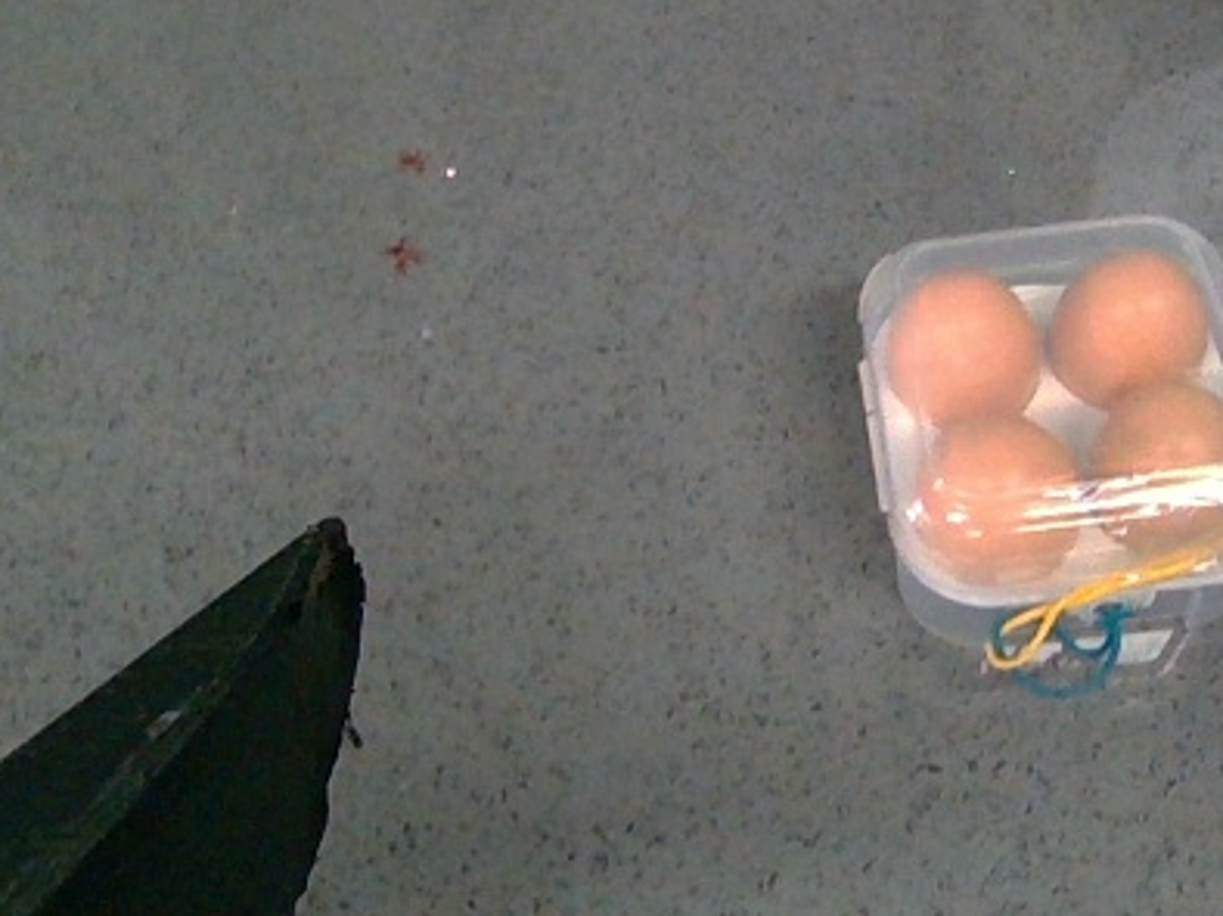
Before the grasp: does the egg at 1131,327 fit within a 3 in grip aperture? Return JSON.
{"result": true}
